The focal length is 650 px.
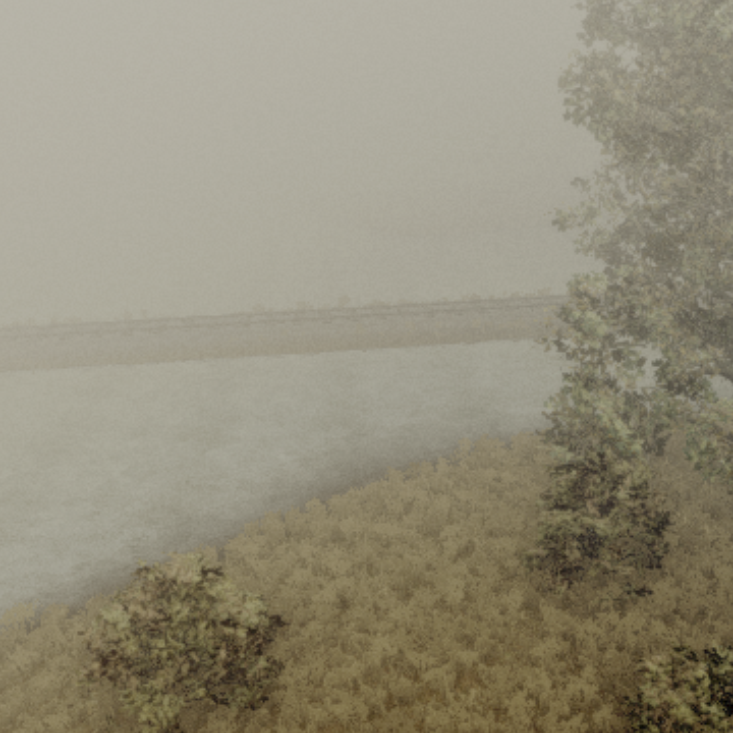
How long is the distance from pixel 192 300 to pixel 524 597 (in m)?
33.3

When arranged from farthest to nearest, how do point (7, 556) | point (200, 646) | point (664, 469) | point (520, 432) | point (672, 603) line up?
point (520, 432)
point (664, 469)
point (7, 556)
point (672, 603)
point (200, 646)

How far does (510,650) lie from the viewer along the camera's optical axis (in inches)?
550

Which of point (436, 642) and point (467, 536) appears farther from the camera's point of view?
point (467, 536)

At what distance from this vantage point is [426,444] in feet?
74.1

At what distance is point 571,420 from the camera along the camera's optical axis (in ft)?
57.6

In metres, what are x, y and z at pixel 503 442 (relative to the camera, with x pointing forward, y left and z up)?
(21.25, -4.48, -2.35)

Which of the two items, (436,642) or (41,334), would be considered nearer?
(436,642)

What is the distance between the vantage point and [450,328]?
109 ft

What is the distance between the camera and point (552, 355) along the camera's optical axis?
3072cm

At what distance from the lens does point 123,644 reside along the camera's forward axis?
1089 cm

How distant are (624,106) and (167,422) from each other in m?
19.6

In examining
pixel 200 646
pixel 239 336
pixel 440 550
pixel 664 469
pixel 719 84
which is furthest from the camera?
pixel 239 336

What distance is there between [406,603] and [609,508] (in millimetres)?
5041

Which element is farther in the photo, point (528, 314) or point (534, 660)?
point (528, 314)

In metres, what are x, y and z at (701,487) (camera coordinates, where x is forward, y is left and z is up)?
(18.45, -9.51, -3.34)

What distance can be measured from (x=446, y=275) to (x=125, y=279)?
24474 mm

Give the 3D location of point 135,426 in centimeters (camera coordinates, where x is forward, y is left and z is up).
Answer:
(2552, 858, -207)
